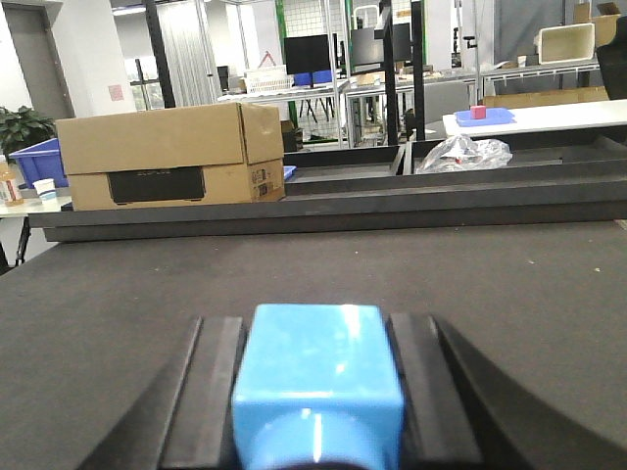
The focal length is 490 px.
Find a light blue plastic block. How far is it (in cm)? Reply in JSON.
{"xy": [315, 372], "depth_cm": 8.7}
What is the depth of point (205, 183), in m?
1.08
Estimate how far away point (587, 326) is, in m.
0.62
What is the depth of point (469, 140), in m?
1.62
